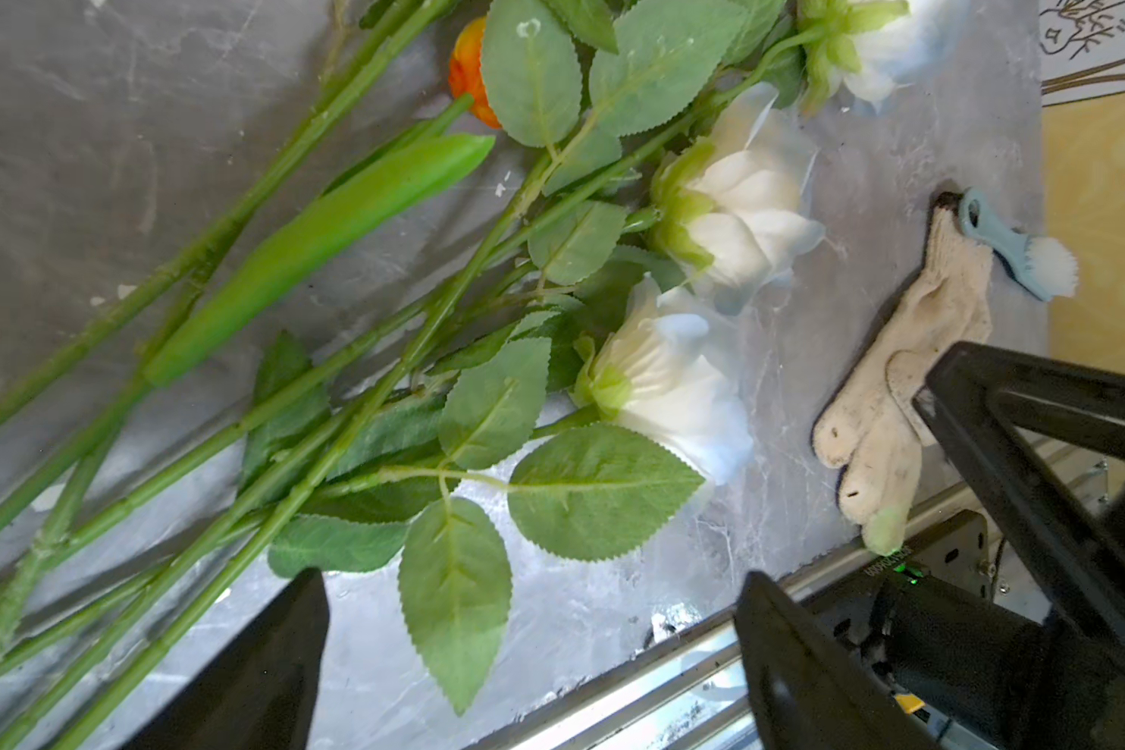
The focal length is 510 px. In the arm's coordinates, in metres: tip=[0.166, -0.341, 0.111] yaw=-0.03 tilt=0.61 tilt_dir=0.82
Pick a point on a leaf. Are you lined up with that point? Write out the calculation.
Leaf: pixel (455, 594)
Where the gripper would land, going straight down: (415, 461)
Gap right in the image ~ 0.004 m
Gap up in the image ~ -0.029 m
Image right, in the arm's axes = (cos(yaw), sin(yaw)) = (cos(-0.03), sin(-0.03)) = (1.000, -0.030)
Image up, in the arm's axes = (-sin(yaw), cos(yaw)) = (0.030, 1.000)
Move = gap right * image right + gap up * image up = 0.004 * (1.000, -0.030) + (-0.029) * (0.030, 1.000) = (0.003, -0.029) m
Goal = tip + move = (0.166, -0.341) + (0.003, -0.029) = (0.169, -0.370) m
Length of the move = sqrt(0.003**2 + (-0.029)**2) = 0.029 m
Lined up (within 0.02 m)? 0.029 >= 0.02, so no
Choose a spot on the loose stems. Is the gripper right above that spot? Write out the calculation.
Loose stems: pixel (170, 268)
Where the gripper would land, going straight down: (415, 461)
Gap right in the image ~ -0.072 m
Gap up in the image ~ 0.062 m
Image right, in the arm's axes = (cos(yaw), sin(yaw)) = (cos(-0.03), sin(-0.03)) = (1.000, -0.030)
Image up, in the arm's axes = (-sin(yaw), cos(yaw)) = (0.030, 1.000)
Move = gap right * image right + gap up * image up = -0.072 * (1.000, -0.030) + 0.062 * (0.030, 1.000) = (-0.070, 0.064) m
Goal = tip + move = (0.166, -0.341) + (-0.070, 0.064) = (0.096, -0.277) m
Length of the move = sqrt((-0.070)**2 + 0.064**2) = 0.095 m
Lined up (within 0.02 m)? 0.095 >= 0.02, so no
